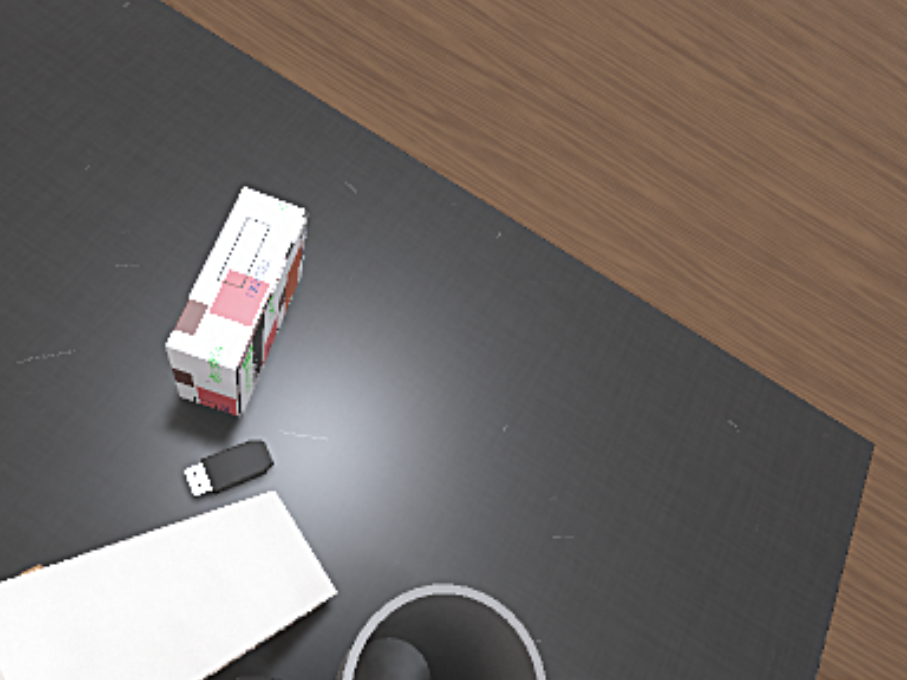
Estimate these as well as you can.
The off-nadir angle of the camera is 31°.
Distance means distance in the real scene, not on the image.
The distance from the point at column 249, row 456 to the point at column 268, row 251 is 10.1 centimeters.
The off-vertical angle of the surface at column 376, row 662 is 90°.
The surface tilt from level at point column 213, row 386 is 90°.
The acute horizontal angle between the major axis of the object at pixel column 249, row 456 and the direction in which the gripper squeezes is 28°.
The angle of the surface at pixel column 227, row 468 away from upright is 89°.
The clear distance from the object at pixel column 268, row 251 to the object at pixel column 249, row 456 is 1.5 centimeters.
